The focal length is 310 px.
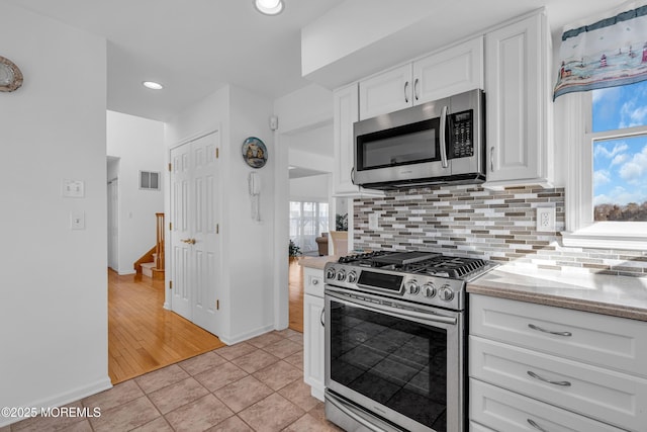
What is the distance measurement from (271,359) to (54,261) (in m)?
1.74

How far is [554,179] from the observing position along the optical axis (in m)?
1.67

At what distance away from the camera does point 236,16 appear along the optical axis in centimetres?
198

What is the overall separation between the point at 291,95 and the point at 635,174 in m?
2.74

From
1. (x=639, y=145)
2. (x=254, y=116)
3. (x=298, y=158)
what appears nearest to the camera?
(x=639, y=145)

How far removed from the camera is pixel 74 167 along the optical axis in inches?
81.9

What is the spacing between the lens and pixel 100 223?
2.19 metres

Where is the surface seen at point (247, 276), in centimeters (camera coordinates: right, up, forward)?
(-78, -62, 312)

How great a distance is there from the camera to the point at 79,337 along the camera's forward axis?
2.09m

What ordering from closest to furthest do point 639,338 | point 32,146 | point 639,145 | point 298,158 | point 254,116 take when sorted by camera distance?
point 639,338 < point 639,145 < point 32,146 < point 254,116 < point 298,158

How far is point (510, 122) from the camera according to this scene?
5.03 ft

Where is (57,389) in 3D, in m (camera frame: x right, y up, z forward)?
(-1.73, -1.12, 1.99)

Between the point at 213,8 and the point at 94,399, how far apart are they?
8.78ft

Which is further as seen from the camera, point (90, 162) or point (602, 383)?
point (90, 162)

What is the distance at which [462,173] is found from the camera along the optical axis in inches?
63.4

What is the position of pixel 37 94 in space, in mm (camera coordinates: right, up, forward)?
(-1820, 773, 1952)

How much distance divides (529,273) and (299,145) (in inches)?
175

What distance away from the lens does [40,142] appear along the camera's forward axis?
196 cm

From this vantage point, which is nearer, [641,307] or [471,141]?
[641,307]

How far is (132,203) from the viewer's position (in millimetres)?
6746

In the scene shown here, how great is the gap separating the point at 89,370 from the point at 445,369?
7.64ft

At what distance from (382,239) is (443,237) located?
49 centimetres
